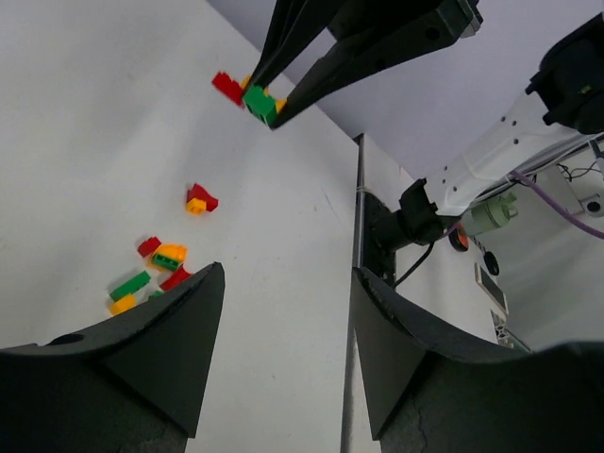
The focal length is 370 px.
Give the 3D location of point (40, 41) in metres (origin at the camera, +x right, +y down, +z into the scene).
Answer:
(-0.267, -0.192, 0.374)

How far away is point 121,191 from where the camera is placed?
364mm

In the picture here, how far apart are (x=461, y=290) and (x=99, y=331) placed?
0.888 metres

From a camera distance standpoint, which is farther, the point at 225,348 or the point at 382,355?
the point at 225,348

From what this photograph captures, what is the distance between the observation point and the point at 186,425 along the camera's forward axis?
0.105 metres

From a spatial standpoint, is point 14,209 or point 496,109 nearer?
point 14,209

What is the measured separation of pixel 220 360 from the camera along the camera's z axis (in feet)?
1.176

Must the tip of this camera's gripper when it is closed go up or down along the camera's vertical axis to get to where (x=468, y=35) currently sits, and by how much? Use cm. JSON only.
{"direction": "up", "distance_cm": 11.4}

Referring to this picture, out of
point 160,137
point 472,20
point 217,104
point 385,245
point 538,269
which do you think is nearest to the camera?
point 472,20

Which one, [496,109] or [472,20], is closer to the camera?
[472,20]

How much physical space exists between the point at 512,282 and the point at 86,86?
122.8 centimetres

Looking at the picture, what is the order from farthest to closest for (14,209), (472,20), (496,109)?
1. (496,109)
2. (14,209)
3. (472,20)

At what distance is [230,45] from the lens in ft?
2.048

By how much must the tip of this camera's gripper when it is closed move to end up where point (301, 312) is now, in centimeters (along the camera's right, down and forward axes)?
(0.7, 8.8, 31.4)

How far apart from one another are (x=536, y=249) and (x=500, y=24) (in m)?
0.697

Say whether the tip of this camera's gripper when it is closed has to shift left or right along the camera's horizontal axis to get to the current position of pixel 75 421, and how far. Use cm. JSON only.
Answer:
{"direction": "left", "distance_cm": 3.0}

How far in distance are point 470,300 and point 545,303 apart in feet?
1.535

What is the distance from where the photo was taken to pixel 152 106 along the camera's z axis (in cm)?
44.1

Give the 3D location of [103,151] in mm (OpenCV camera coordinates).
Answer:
(-199, -78, 369)

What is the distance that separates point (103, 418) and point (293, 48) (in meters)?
0.192

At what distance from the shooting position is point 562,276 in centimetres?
110.4

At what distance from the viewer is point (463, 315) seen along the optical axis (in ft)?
2.634

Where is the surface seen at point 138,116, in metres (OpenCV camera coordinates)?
(-0.186, -0.128, 0.419)

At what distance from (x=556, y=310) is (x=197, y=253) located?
119.7cm

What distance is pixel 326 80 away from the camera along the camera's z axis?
21.3 centimetres

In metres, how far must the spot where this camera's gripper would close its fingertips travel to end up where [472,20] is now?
0.149

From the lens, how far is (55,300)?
283mm
